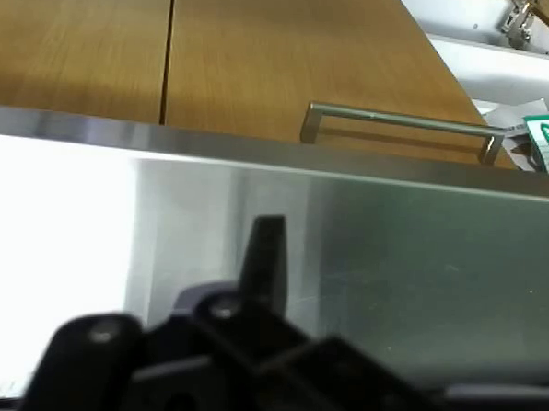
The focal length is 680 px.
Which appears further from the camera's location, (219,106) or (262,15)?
(262,15)

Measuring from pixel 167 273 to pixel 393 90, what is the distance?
29.7 centimetres

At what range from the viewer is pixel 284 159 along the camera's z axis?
44.8 cm

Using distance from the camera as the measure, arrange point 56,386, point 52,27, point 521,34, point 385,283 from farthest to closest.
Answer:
point 521,34 → point 52,27 → point 385,283 → point 56,386

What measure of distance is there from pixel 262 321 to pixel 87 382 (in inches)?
1.12

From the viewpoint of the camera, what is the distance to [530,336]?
0.561 m

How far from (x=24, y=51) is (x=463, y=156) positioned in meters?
0.365

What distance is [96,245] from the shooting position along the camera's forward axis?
1.484ft

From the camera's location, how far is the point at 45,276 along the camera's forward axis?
462 mm

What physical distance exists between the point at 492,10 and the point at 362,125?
72.6 cm

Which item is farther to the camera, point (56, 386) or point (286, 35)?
point (286, 35)

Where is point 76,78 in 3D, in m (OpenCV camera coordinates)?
(-0.151, -0.099, 0.534)

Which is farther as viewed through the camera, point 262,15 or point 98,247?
point 262,15

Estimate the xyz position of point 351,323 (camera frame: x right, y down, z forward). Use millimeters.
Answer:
(60, 91, 525)

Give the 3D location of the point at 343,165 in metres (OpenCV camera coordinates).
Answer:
(0.047, -0.028, 0.460)

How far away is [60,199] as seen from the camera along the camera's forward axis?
0.429 m

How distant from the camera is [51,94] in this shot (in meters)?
0.506

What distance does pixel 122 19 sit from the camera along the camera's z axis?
25.21 inches

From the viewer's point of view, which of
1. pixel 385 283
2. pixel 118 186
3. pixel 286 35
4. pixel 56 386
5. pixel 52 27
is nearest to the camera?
pixel 56 386

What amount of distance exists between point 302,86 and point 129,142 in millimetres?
226

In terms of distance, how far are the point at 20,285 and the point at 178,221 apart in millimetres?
112

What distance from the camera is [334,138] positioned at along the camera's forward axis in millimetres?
535

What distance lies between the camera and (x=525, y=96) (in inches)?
37.12
